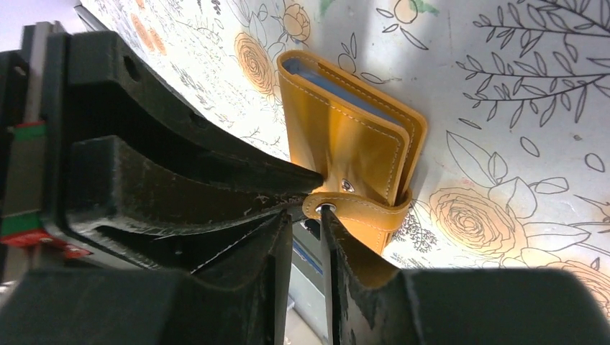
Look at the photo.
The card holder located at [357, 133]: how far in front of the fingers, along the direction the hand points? 1.3 cm
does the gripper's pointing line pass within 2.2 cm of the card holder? Nope
